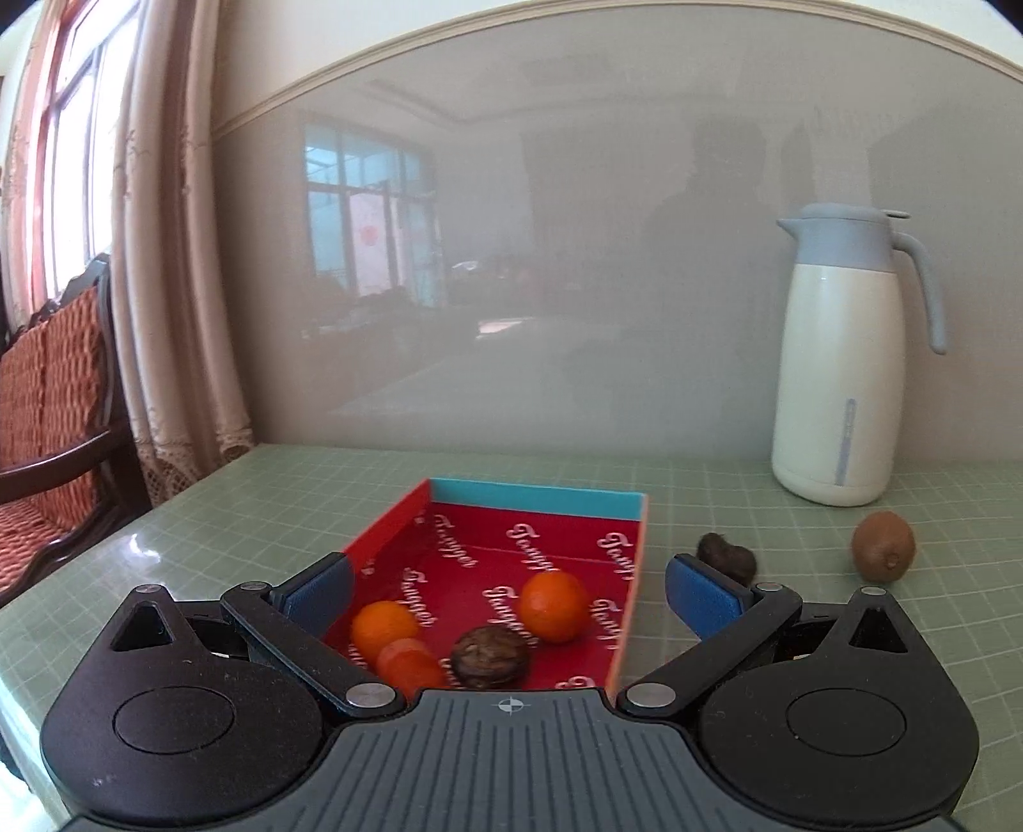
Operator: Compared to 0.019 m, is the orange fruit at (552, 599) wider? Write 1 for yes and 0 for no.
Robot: 1
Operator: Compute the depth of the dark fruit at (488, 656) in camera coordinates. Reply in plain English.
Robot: It's about 0.222 m away.
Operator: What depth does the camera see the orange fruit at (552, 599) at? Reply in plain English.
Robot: The orange fruit at (552, 599) sits about 0.249 m away.
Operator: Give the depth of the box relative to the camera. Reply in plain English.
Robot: Roughly 0.360 m from the viewpoint.
